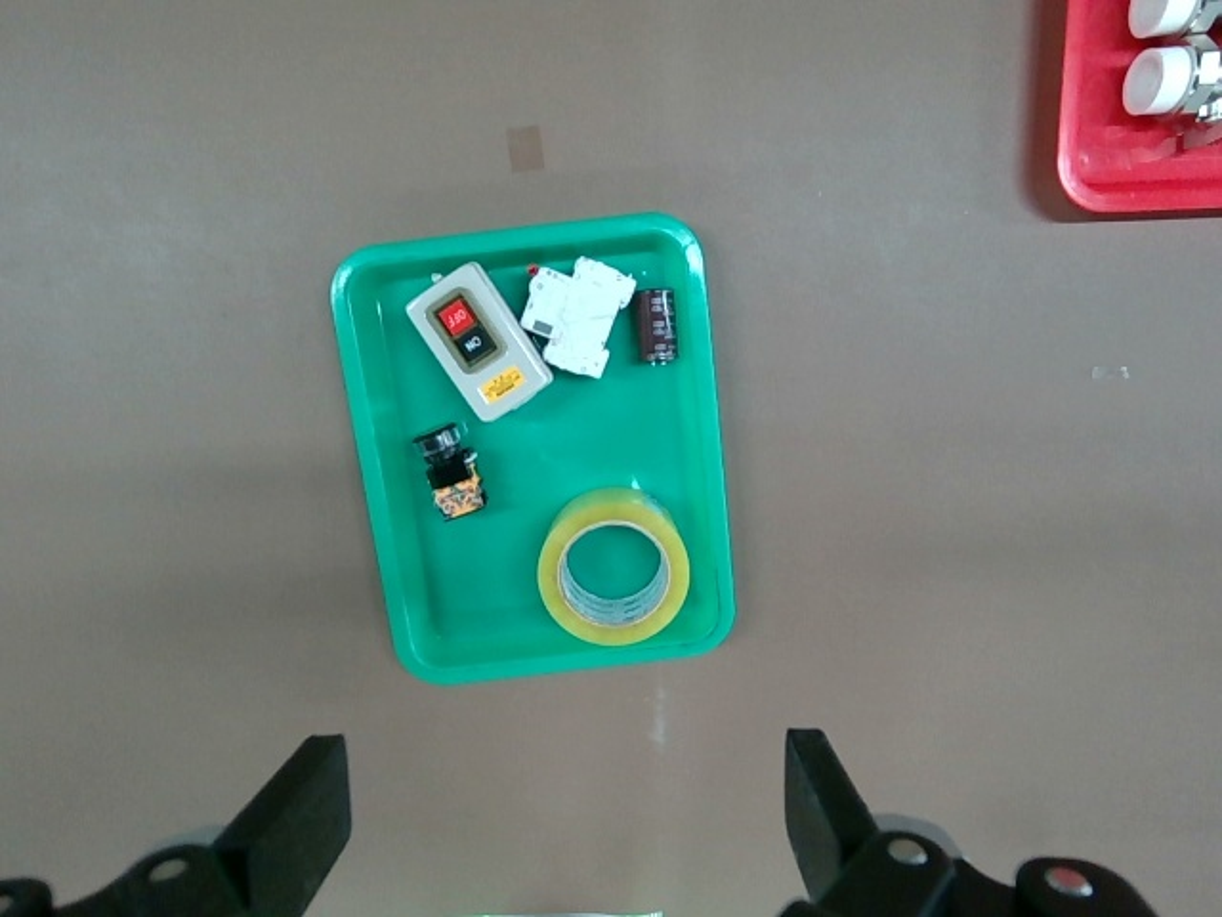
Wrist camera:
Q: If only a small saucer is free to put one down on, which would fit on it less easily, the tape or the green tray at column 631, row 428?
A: The green tray
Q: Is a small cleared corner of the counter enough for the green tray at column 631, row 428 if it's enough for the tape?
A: No
